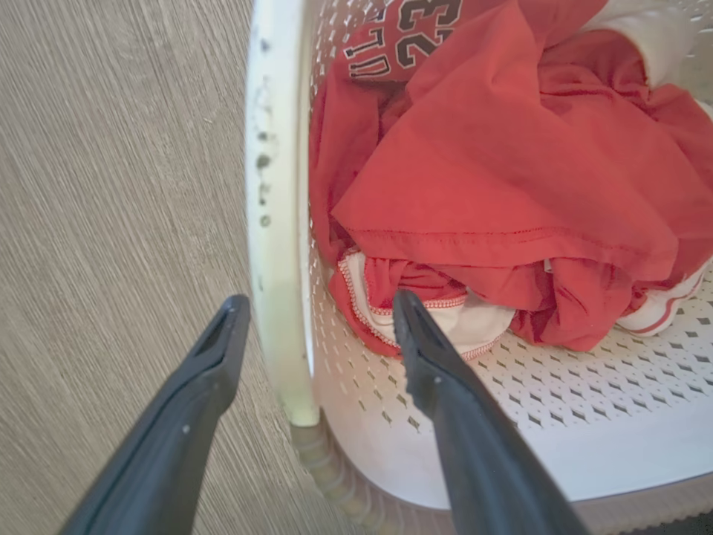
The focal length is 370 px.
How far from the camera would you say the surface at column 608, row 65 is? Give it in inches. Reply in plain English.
Approximately 7.6 inches.

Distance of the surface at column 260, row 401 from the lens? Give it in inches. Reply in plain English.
10.4 inches, roughly.

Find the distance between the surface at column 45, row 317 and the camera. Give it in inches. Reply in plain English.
8.7 inches or so.

